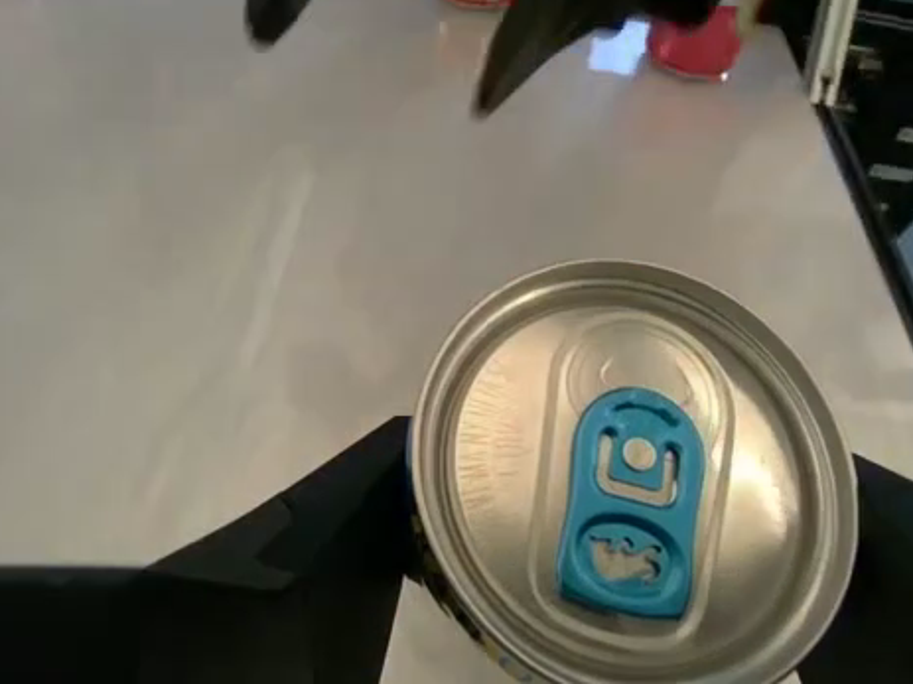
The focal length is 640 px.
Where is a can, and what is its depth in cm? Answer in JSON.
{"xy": [633, 470], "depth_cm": 8.6}
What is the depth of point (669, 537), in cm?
8.2
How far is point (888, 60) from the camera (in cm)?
56.3
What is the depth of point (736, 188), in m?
0.401
